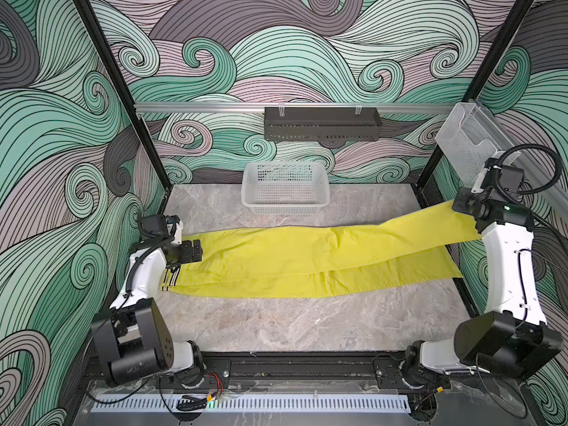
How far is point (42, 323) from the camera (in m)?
0.625
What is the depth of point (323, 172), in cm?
116.6
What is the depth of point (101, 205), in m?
0.832
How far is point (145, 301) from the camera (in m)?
0.451
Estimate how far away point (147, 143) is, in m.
1.069
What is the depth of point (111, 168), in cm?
87.8
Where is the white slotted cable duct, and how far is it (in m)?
(127, 403), 0.711 m
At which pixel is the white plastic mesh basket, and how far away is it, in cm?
(270, 188), 121.4 cm
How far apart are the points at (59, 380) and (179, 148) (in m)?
0.835
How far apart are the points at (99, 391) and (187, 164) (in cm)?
83.8
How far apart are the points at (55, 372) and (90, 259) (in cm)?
28.3
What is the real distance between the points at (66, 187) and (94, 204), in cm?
11.3
